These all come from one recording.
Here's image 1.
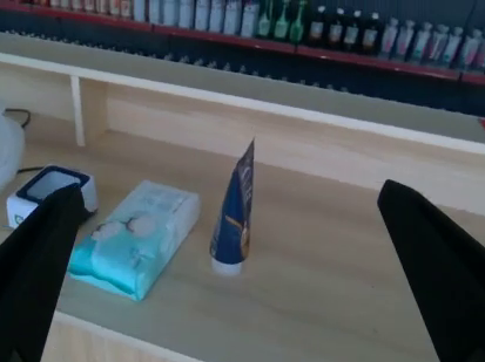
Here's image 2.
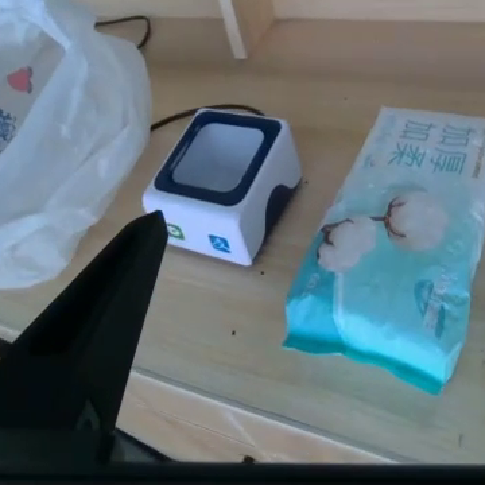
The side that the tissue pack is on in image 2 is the right.
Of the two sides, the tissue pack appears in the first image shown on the left.
